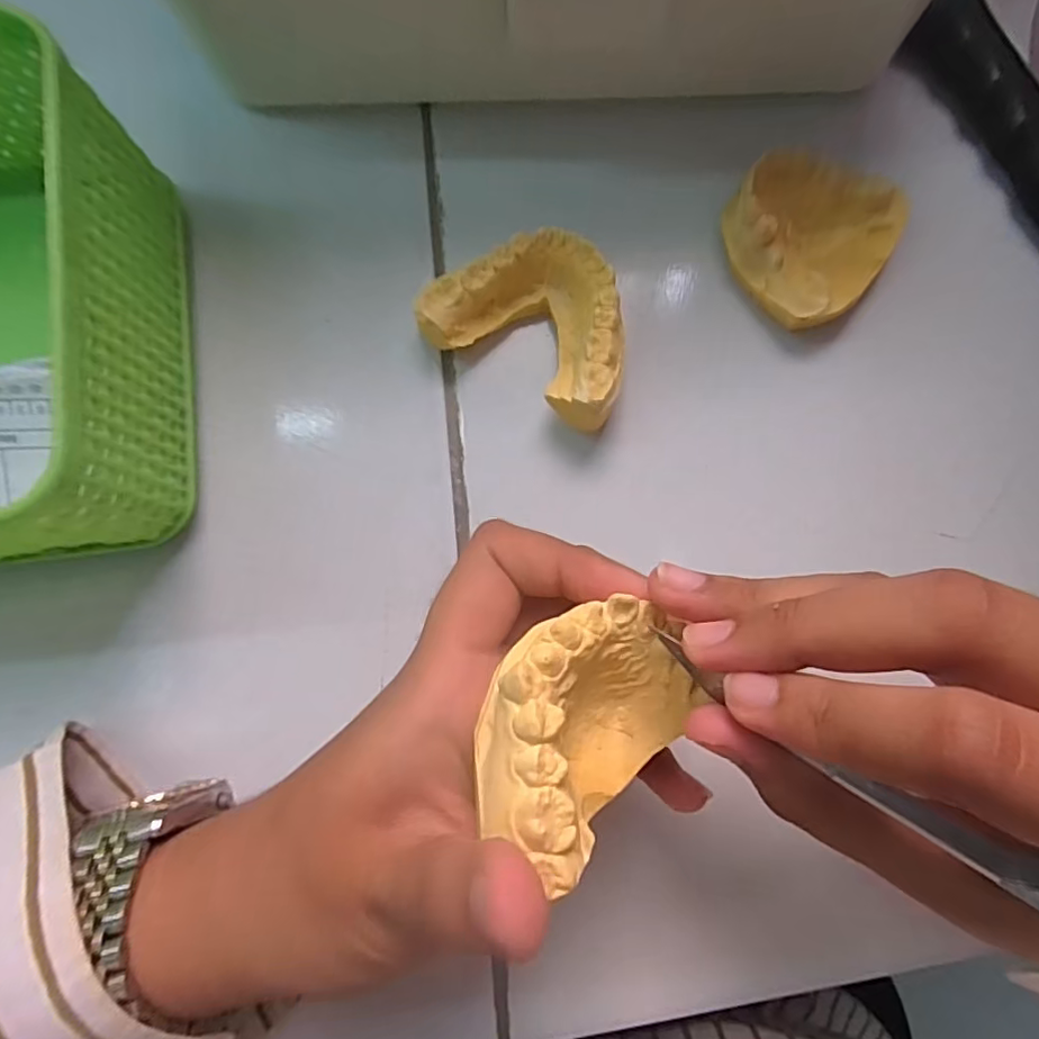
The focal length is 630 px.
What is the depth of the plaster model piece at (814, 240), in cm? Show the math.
Opposite edges: (880, 177), (784, 327)
Real size ≈ 6.4 cm
Apparent size = √((880 - 784)² + (327 - 177)²) = 178 px
Depth = focal length · real size / apparent size = 630 · 6.4 / 178 = 22.7 cm
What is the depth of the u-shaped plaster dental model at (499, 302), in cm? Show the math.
Opposite edges: (424, 288), (616, 399)
Real size ≈ 7.5 cm
Apparent size = √((616 - 424)² + (399 - 288)²) = 222 px
Depth = focal length · real size / apparent size = 630 · 7.5 / 222 = 21.3 cm
